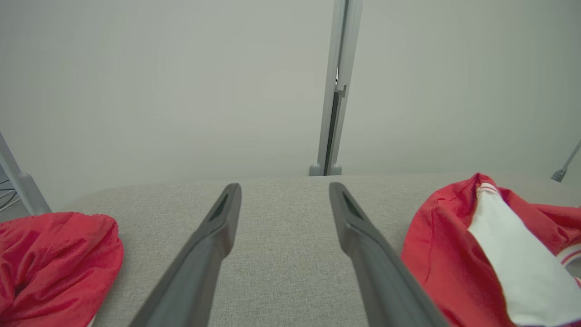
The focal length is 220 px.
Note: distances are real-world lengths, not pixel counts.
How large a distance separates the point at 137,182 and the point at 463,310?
87.8 cm

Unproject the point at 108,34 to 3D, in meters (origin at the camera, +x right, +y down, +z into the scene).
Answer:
(-0.463, -0.352, 0.538)

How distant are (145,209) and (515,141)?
120.4 cm

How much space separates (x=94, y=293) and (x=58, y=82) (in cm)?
69.1

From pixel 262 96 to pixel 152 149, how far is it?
0.389 meters

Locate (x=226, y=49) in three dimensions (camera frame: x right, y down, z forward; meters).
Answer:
(-0.175, -0.335, 0.594)

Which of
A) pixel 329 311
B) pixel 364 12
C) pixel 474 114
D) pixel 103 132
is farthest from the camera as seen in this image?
pixel 474 114

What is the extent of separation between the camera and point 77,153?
26.48 inches

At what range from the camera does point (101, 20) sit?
1.707 feet

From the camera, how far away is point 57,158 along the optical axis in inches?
26.37

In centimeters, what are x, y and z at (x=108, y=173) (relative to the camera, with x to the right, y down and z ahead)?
(-60.7, 0.1, 72.0)

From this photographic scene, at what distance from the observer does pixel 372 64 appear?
65.1 cm

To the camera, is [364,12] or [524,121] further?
[524,121]

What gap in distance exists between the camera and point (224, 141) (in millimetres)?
719

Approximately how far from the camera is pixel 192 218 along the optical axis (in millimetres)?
325

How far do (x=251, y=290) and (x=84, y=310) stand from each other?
0.146 meters

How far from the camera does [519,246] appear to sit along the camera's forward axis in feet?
0.586

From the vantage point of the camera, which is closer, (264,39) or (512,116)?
(264,39)

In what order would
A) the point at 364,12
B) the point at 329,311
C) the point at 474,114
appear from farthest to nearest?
the point at 474,114 → the point at 364,12 → the point at 329,311

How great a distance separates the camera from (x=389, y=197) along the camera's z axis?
1.265ft

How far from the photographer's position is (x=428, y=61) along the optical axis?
2.154 ft

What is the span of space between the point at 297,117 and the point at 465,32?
0.548 metres

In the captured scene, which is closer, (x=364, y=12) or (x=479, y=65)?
(x=364, y=12)
